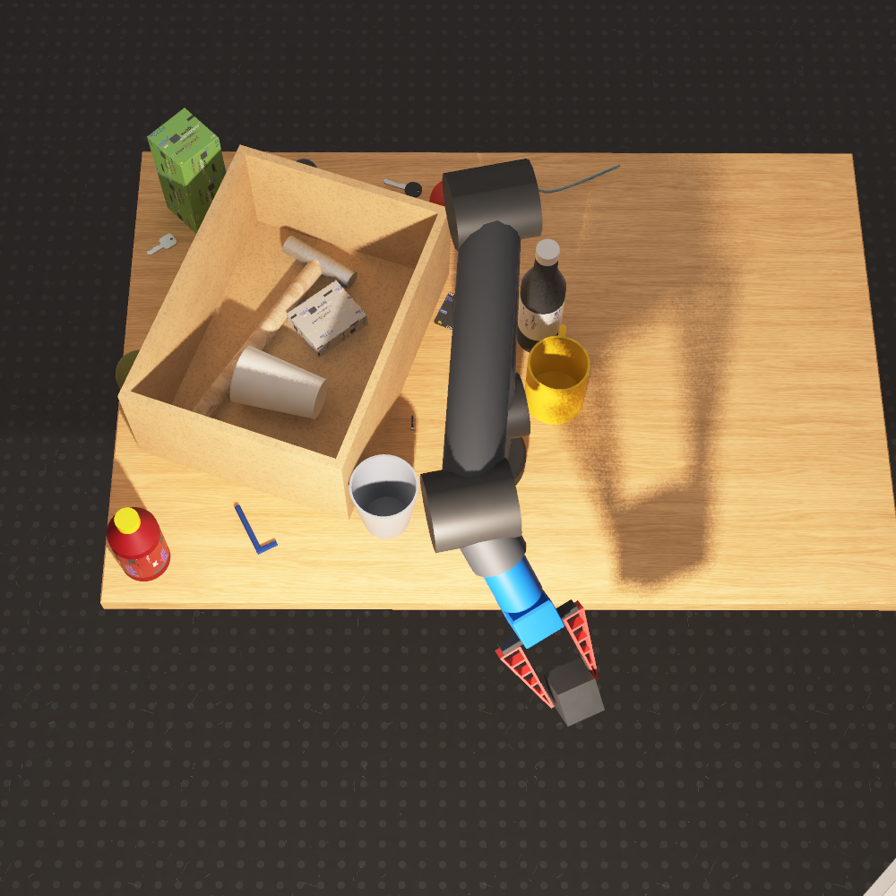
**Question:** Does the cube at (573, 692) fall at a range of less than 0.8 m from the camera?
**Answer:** Nope.

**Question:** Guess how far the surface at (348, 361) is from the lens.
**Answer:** 2.22 m.

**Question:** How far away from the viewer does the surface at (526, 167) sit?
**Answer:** 1.62 m.

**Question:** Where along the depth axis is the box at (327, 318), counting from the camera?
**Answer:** 2.22 m.

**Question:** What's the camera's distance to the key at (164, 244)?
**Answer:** 2.29 m.

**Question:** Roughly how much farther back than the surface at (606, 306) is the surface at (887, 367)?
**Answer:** 0.79 m.

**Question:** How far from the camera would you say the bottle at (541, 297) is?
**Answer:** 2.09 m.

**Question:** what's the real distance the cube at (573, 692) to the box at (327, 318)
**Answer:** 0.73 m.

